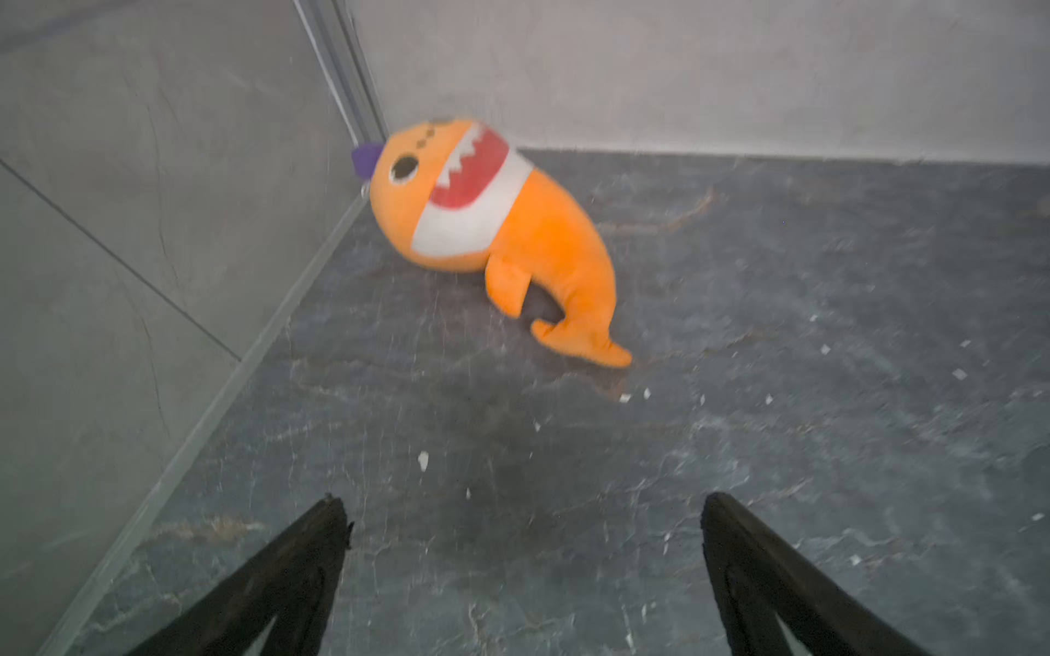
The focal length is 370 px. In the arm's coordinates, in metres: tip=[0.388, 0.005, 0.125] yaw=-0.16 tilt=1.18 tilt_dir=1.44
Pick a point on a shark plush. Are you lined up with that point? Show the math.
Shark plush: pixel (495, 228)
Spot straight below the gripper: (541, 581)
Error right in the picture ≈ -0.023 m
Error up in the picture ≈ 0.183 m
Picture right, in the arm's axes = (cos(yaw), sin(yaw)) = (cos(-0.16), sin(-0.16)) = (0.987, -0.159)
Picture up, in the arm's axes = (-sin(yaw), cos(yaw)) = (0.159, 0.987)
Move = error right × picture right + error up × picture up = -0.023 × (0.987, -0.159) + 0.183 × (0.159, 0.987) = (0.006, 0.184) m
Target = tip + move = (0.388, 0.005) + (0.006, 0.184) = (0.394, 0.189) m
Distance to move = √(0.006² + 0.184²) = 0.184 m
Lined up (within 0.02 m)? 0.184 ≥ 0.02, so no
